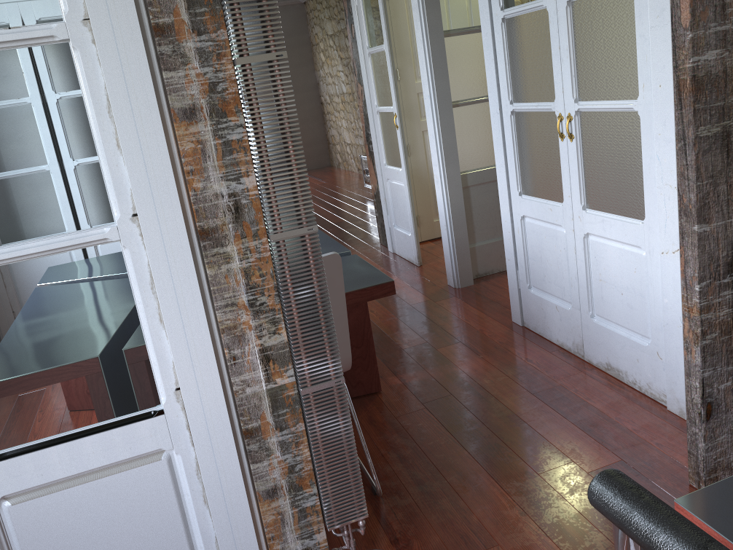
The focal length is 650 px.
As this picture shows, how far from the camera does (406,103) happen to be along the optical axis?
16.8 ft

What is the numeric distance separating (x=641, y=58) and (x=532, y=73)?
71 cm

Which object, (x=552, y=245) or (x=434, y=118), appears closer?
(x=552, y=245)

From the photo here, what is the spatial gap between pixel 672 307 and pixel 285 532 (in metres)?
1.57

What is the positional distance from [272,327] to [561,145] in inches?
68.6

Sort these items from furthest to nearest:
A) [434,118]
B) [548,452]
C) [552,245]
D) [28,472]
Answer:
[434,118], [552,245], [548,452], [28,472]

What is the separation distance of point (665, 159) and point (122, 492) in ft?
6.41

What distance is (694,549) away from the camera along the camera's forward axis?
510 millimetres

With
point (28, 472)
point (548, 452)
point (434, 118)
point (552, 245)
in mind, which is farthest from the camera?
point (434, 118)

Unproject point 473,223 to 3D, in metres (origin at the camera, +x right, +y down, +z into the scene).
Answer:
(0.71, -0.34, 4.27)

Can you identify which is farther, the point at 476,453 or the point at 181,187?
the point at 476,453

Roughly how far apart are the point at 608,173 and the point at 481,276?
6.18 feet

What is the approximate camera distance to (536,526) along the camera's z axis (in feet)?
6.69

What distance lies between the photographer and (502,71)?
3050mm

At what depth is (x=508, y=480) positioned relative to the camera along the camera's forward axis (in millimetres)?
2272

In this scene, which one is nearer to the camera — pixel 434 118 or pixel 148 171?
pixel 148 171

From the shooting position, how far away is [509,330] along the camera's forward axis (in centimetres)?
347

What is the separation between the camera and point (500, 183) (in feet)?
10.9

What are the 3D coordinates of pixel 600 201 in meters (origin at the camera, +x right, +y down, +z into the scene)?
(0.96, -0.30, 2.63)

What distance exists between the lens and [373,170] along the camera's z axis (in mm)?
5324

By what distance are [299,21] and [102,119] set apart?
10.1 m

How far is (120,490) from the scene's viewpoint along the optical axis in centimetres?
158

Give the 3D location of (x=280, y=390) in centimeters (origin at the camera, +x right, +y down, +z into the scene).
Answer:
(-21, 28, 161)
